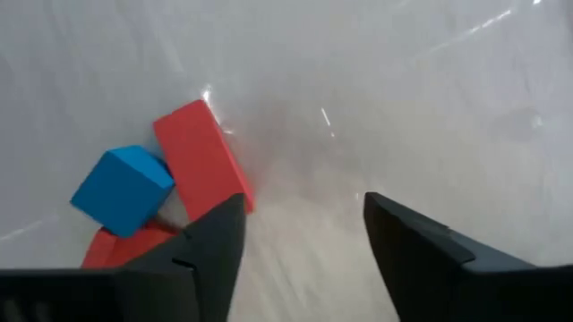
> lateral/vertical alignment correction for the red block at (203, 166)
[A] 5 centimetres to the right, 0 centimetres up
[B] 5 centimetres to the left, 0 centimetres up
B
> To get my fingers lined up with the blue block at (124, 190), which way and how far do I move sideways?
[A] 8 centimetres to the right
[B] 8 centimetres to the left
B
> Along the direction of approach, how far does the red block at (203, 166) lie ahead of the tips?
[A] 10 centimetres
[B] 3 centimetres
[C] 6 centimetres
B
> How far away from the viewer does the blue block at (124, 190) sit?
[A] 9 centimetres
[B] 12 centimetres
B
